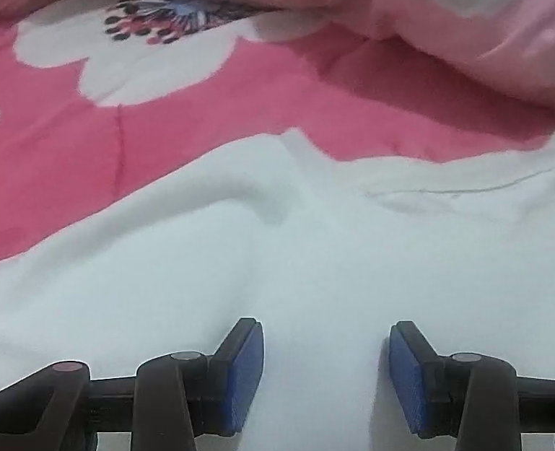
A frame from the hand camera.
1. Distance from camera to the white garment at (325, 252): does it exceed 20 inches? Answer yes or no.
No
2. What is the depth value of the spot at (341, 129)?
24.0 centimetres
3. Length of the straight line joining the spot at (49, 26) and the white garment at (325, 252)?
26.7 centimetres
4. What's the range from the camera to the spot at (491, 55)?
21.0 centimetres
